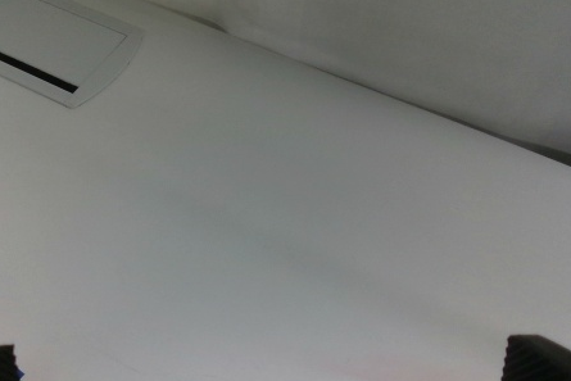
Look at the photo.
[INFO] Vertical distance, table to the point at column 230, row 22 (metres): 0.018
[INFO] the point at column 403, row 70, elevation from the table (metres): 0.031
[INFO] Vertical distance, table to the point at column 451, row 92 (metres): 0.023
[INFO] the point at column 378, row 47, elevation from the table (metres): 0.048
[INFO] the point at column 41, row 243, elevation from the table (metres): 0.000
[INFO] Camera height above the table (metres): 0.443
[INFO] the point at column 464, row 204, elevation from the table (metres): 0.000
